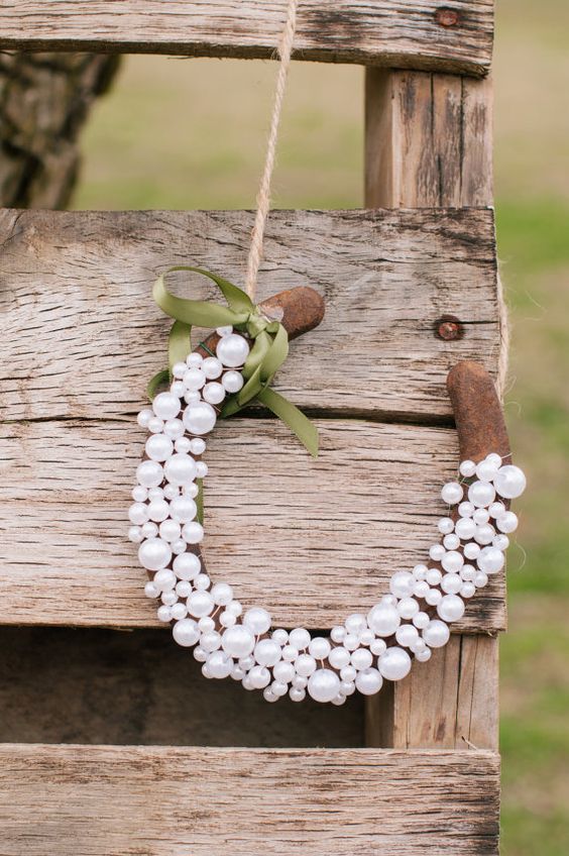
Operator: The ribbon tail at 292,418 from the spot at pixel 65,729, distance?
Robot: Taking depth into account, the ribbon tail at 292,418 and the spot at pixel 65,729 are 188 mm apart.
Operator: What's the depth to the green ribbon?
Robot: The distance from the camera to the green ribbon is 461 mm.
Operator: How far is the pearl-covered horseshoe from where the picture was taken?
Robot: The pearl-covered horseshoe is at a depth of 461 mm.
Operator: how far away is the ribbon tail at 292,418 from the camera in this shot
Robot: The ribbon tail at 292,418 has a depth from the camera of 464 mm.
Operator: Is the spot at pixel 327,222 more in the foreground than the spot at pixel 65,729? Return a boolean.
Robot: true
